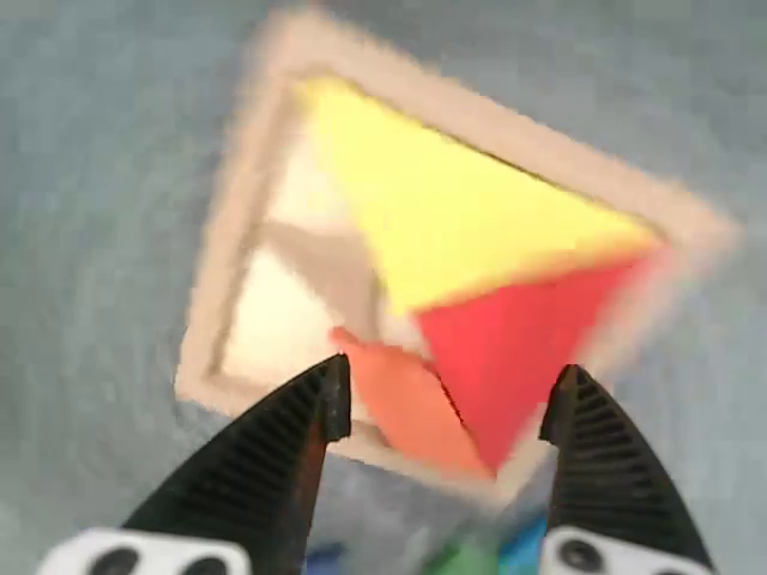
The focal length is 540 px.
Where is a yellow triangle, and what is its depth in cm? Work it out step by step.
Pixel: (457, 222)
Endpoints: (411, 308), (483, 155)
Span in pixels = sqrt((483 - 411)**2 + (308 - 155)**2) = 169 px
Physical span ~ 4.7 cm
Depth = focal length * physical span / span in pixels = 540 * 4.7 / 169 = 15.0 cm
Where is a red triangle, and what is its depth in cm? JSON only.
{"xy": [501, 344], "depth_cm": 15.7}
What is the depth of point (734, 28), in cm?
11.8
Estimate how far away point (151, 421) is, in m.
0.200
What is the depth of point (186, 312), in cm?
17.5
